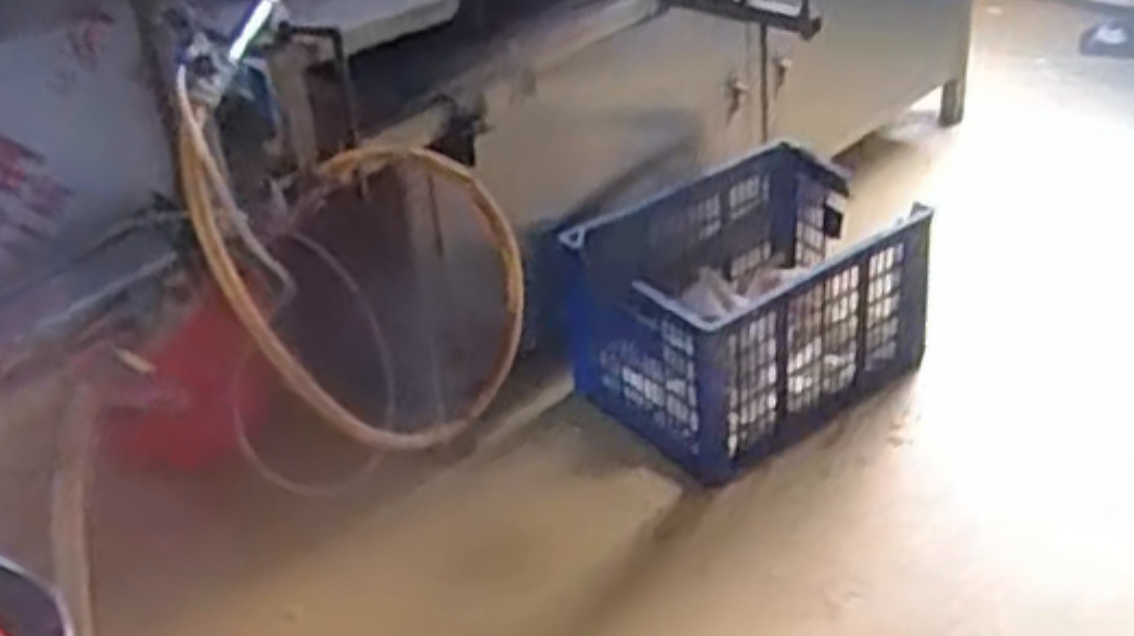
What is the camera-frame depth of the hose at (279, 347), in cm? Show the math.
Edges: (369, 145), (369, 448)
Physical span across the line of sight ≈ 29.0 cm
Span in the image = 448 - 145 = 303 px
Focal length ≈ 1350 px
Distance from the camera = focal length * physical span / span in the image = 1350 * 29.0 / 303 = 129.2 cm
